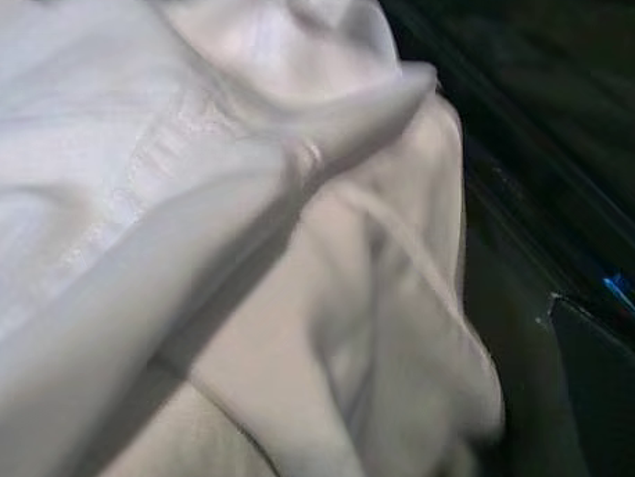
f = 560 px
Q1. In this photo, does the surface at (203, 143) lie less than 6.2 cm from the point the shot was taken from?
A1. Nope

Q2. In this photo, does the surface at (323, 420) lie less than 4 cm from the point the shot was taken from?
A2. Nope

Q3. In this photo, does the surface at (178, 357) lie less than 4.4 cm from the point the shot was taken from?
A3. Nope

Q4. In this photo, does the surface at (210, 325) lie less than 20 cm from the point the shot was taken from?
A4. Yep

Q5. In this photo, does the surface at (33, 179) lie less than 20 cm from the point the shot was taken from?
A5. Yep

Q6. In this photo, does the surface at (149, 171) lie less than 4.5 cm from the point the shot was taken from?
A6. Nope

